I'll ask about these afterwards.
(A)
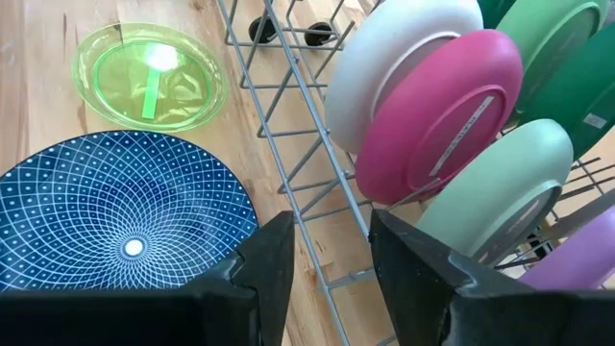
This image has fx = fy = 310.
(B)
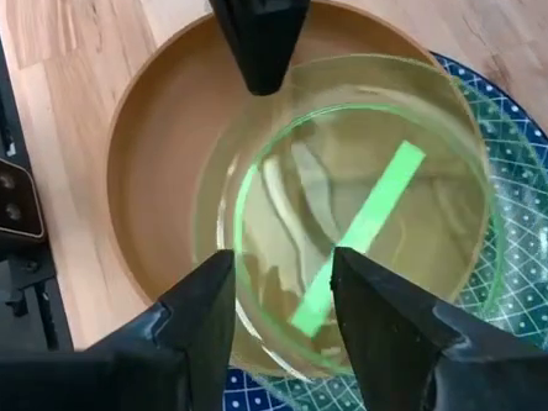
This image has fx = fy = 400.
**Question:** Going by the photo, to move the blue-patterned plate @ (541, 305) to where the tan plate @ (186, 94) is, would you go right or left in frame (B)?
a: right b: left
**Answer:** b

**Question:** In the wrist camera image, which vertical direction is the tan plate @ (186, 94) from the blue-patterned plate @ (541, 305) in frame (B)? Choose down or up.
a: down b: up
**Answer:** b

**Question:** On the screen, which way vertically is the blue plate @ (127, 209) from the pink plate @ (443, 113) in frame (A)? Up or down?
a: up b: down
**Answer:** b

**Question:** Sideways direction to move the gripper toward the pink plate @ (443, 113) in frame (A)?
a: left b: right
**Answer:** b

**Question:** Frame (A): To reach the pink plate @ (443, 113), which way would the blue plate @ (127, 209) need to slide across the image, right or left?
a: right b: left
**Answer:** a

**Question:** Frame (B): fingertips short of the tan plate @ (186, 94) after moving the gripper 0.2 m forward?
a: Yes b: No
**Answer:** b

